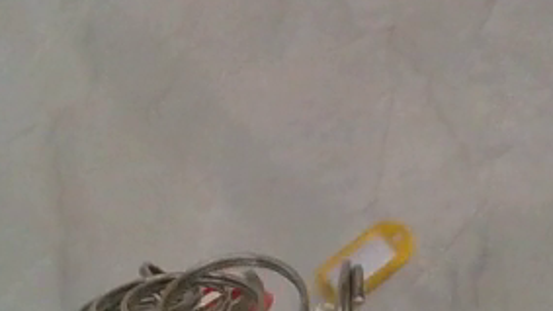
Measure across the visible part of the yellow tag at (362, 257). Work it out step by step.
Real size ≈ 2.2 cm
Edges: (352, 243), (381, 282)
Size in the image = √((381 − 352)² + (282 − 243)²) = 49 px
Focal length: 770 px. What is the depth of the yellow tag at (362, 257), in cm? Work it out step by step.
Distance = focal length × real size / size in the image = 770 × 2.2 / 49 = 34.6 cm
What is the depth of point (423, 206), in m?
0.348
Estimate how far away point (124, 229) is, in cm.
37.1
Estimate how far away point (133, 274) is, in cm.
35.8
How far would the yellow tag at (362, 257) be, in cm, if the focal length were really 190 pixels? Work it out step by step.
Distance = focal length × real size / size in the image = 190 × 2.2 / 49 = 8.5 cm
